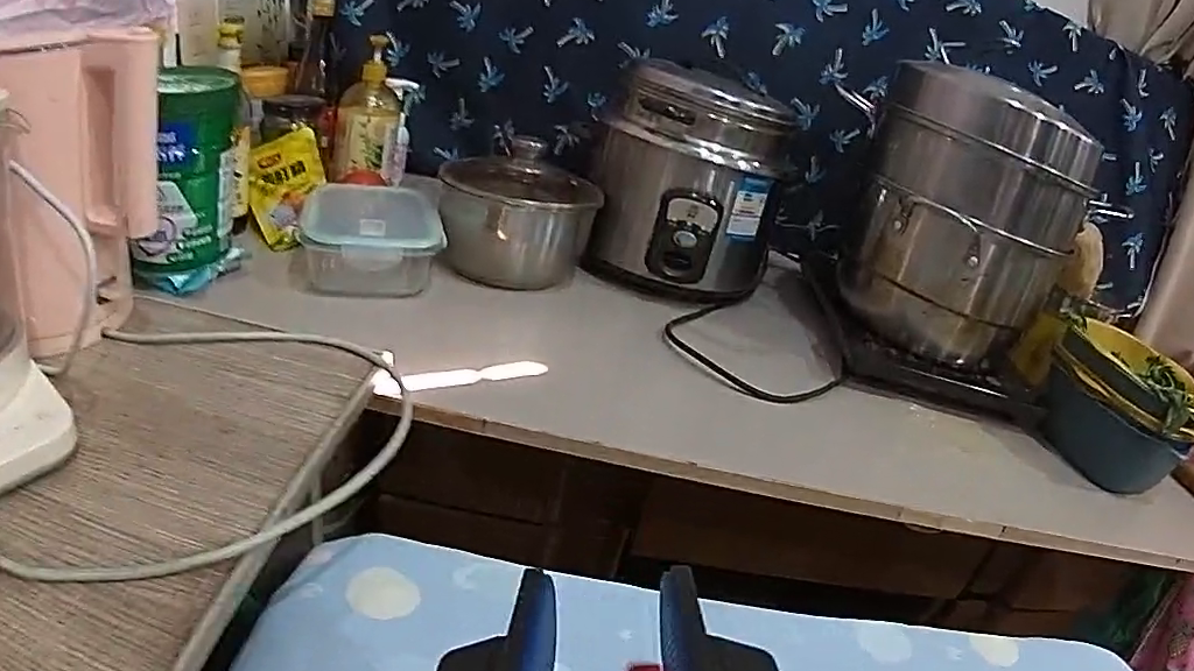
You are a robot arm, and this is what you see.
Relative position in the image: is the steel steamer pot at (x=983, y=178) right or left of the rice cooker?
right
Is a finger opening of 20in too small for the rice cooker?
no
